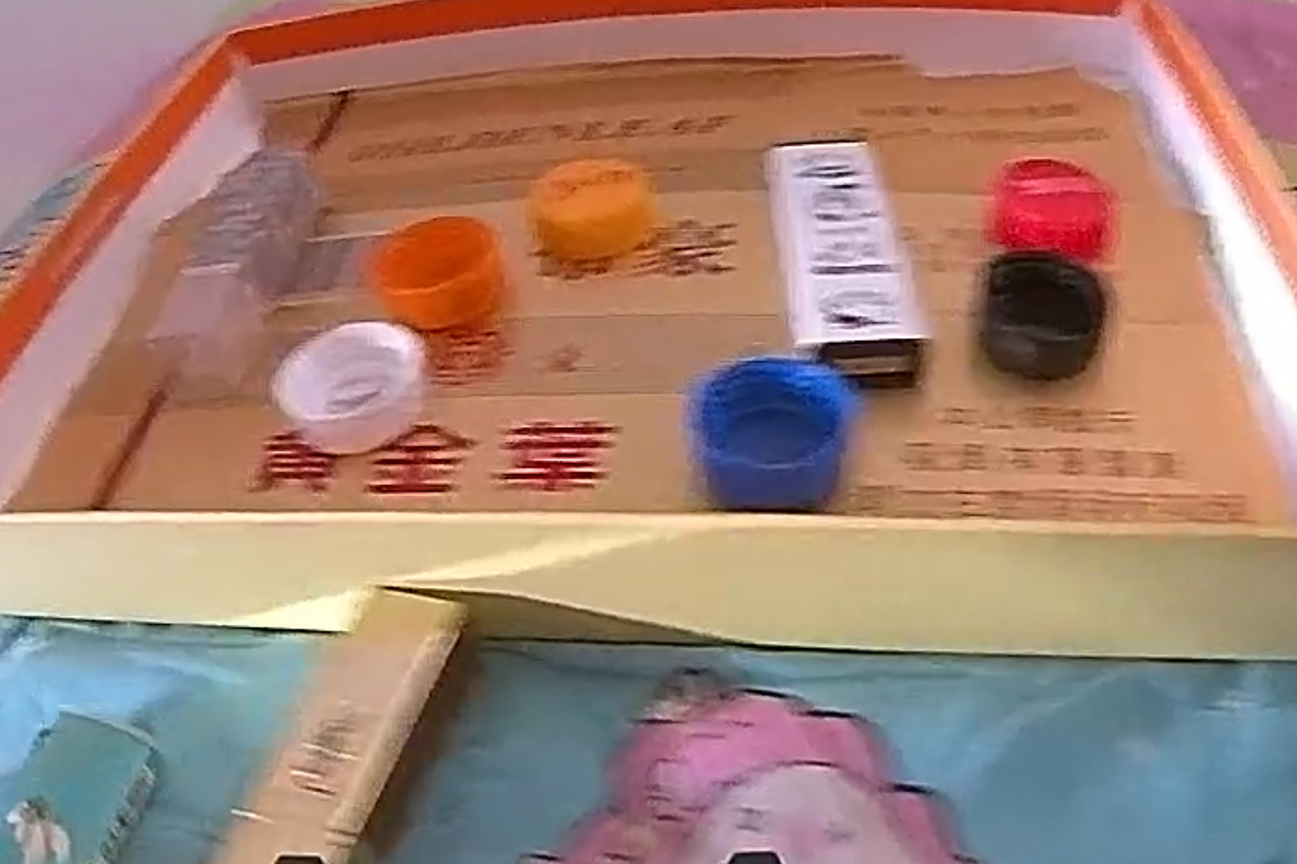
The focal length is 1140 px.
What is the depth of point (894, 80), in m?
0.302
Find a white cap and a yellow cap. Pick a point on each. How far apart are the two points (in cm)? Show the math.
White cap: at (346, 389), depth ≈ 23.8 cm
Yellow cap: at (594, 213), depth ≈ 25.5 cm
Gap across the image ≈ 7.1 cm
Depth gap = 25.5 - 23.8 = 1.7 cm
Straight-line distance = sqrt(gap across the image^2 + depth gap^2) = sqrt(7.1^2 + 1.7^2) = 7.3 cm
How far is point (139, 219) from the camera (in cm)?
30.7
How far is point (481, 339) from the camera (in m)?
0.252
